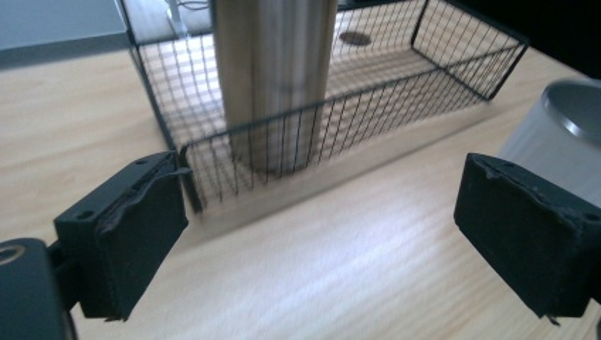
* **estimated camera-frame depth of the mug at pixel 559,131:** 19.3 centimetres
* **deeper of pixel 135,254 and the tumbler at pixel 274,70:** The tumbler at pixel 274,70
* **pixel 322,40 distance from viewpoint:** 21.1 centimetres
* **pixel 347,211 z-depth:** 25.8 centimetres
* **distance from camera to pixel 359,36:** 46.6 centimetres
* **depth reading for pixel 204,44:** 42.1 centimetres
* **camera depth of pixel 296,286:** 21.5 centimetres
